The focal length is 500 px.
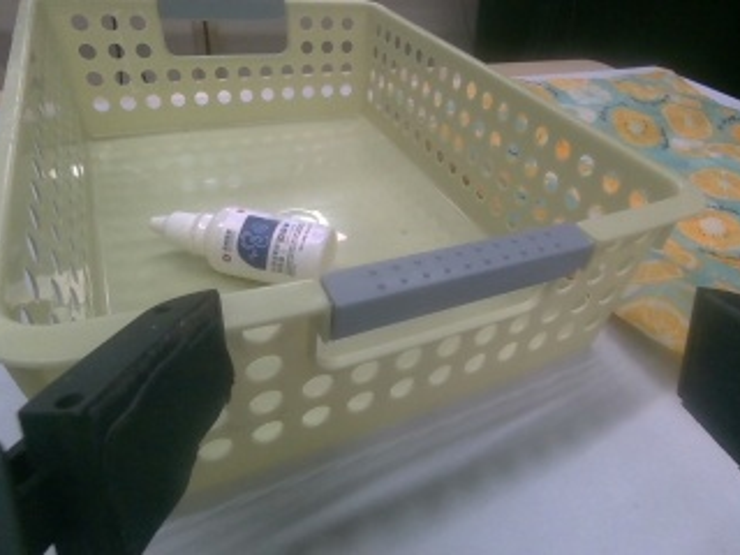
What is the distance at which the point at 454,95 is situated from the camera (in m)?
0.287

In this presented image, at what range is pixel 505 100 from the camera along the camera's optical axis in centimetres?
25.1

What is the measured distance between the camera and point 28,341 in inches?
3.83

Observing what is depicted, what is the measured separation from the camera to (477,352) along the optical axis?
175 millimetres

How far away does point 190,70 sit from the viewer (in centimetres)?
33.7

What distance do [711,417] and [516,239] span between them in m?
0.067

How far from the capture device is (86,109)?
1.062 feet

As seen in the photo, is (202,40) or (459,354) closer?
(459,354)

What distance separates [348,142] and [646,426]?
26.1cm

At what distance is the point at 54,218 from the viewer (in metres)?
0.179

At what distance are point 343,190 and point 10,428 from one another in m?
0.199

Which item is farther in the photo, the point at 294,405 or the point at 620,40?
the point at 620,40

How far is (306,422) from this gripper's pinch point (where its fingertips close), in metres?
0.071

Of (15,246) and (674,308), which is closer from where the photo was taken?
(15,246)

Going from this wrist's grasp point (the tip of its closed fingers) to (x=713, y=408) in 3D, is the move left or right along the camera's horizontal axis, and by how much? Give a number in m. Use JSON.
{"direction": "right", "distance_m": 0.040}

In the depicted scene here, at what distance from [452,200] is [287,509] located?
204mm

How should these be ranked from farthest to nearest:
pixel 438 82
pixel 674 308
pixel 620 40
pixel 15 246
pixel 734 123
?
1. pixel 620 40
2. pixel 734 123
3. pixel 438 82
4. pixel 674 308
5. pixel 15 246

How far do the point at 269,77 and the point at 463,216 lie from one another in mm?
175

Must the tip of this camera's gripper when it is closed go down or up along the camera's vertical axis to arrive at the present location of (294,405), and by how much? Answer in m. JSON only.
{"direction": "down", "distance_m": 0.031}

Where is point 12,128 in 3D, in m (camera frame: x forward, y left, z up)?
(0.164, 0.111, 0.047)

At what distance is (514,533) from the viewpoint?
0.160 m

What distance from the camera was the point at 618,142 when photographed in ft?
0.657

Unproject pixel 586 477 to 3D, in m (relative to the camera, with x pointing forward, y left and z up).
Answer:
(0.175, -0.078, -0.072)

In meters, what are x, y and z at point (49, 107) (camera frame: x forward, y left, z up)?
(0.231, 0.141, 0.075)

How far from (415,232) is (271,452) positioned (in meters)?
0.154

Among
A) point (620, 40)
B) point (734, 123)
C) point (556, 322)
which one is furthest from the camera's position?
point (620, 40)

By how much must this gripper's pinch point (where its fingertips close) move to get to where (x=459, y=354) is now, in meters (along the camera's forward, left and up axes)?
(0.058, -0.013, -0.019)
